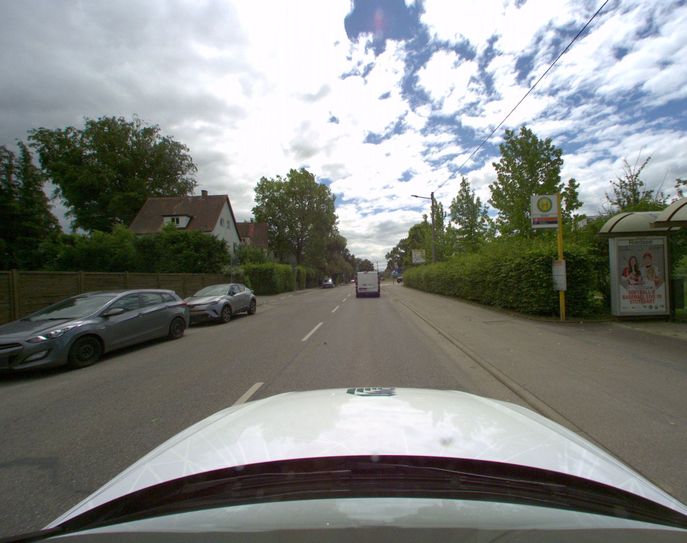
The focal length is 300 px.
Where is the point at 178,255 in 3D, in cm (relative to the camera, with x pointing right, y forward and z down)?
(-1065, 2041, -106)

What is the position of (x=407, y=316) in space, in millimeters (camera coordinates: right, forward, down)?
(2430, 11024, 1659)

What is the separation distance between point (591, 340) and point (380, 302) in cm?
1159

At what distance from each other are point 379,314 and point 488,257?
5012 millimetres

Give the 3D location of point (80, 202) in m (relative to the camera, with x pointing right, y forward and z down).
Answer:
(-35.65, 43.86, -9.22)

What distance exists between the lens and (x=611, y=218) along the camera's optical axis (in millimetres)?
6936

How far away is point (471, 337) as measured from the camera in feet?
21.7

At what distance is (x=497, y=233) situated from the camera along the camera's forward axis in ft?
46.2

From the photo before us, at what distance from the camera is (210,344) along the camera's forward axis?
304 inches

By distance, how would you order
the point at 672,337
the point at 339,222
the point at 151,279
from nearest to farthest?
the point at 672,337, the point at 151,279, the point at 339,222

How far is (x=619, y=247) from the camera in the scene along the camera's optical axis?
23.4 ft

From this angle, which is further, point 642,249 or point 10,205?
point 10,205

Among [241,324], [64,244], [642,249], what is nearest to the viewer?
[642,249]

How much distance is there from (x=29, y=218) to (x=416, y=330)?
28.7m

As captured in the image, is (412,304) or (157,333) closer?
(157,333)

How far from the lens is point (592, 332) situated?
20.3ft

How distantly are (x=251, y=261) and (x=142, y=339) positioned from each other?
3036 cm

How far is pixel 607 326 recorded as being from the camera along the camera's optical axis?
21.6ft

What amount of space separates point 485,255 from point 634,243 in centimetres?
515

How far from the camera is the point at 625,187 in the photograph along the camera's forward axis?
53.2 feet

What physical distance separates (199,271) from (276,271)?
10643 millimetres

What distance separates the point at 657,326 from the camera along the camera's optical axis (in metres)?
6.29

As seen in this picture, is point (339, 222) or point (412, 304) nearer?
point (412, 304)
